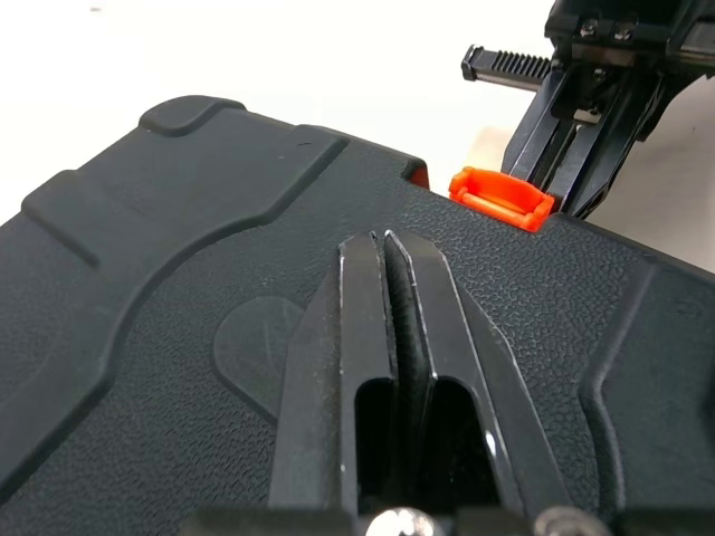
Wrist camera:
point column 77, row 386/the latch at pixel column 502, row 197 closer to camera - Point column 77, row 386
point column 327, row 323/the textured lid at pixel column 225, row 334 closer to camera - Point column 327, row 323
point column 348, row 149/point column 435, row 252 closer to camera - Point column 435, row 252
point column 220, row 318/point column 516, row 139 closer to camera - Point column 220, row 318
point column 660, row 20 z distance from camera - 5.4 inches
